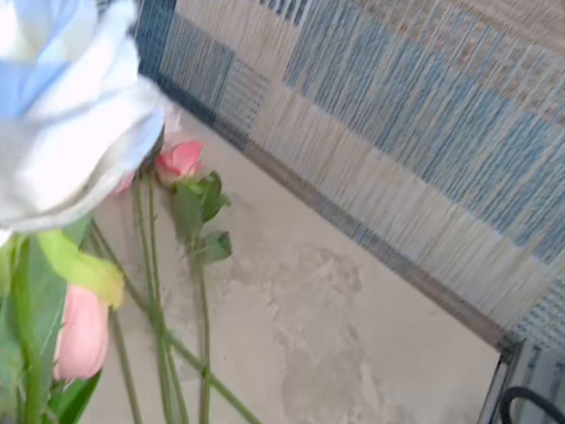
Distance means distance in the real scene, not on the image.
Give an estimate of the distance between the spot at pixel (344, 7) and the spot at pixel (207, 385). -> 46.1 centimetres
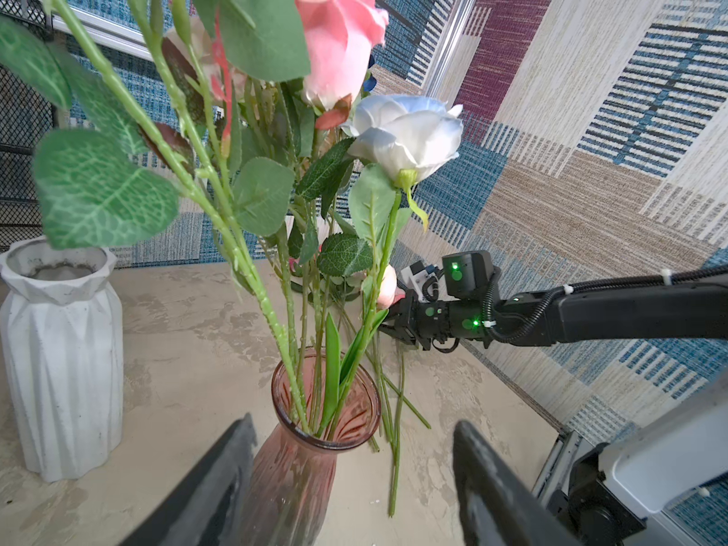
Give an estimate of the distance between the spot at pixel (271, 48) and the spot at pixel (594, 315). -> 43.5 centimetres
